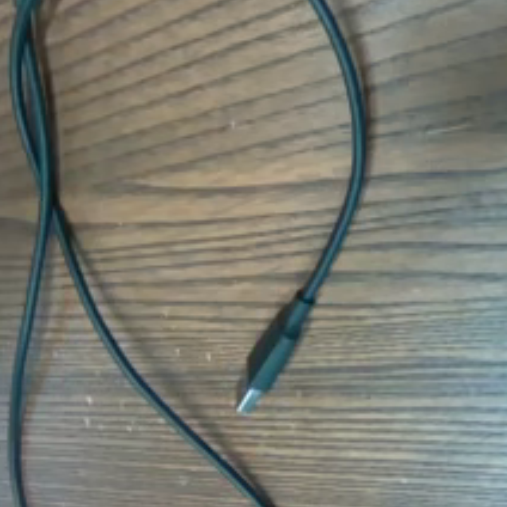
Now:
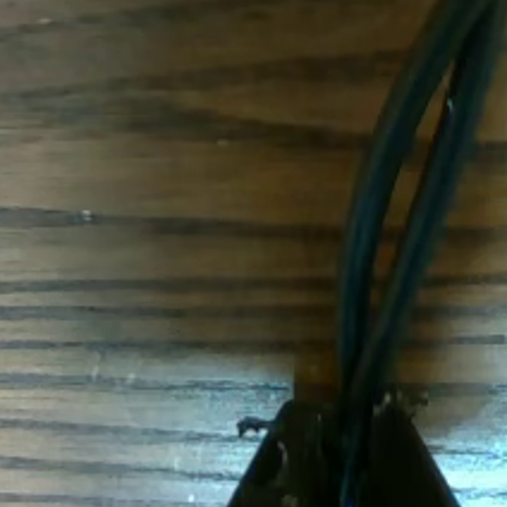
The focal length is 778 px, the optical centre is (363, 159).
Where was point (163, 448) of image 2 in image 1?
[160, 307]
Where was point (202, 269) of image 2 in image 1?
[157, 240]
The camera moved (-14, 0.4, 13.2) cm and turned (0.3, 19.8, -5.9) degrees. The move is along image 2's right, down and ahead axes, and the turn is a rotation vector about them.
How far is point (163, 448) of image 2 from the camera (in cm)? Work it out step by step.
In image 1: (160, 307)
Lens distortion: small
Corrected for the turn = (160, 307) rotated by (-0.3, -19.8, 5.9) degrees = (-189, 297)
Parallax in x = -189 - 163 = -352 px
Pixels from centre = -189 - 363 = -552 px
Depth = (focal length × move right - pixels from centre × move ahead) / parallax = (778 × (-14) - (-552) × 13.2) / (-352) = (-10892 - (-7286.4)) / (-352) = -3605.6 / (-352) = 10.2 cm
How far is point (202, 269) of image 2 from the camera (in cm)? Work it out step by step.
In image 1: (157, 240)
Lens distortion: small
Corrected for the turn = (157, 240) rotated by (-0.3, -19.8, 5.9) degrees = (-184, 218)
Parallax in x = -184 - 202 = -386 px
Pixels from centre = -184 - 363 = -547 px
Depth = (focal length × move right - pixels from centre × move ahead) / parallax = (778 × (-14) - (-547) × 13.2) / (-386) = (-10892 - (-7220.4)) / (-386) = -3671.6 / (-386) = 9.5 cm
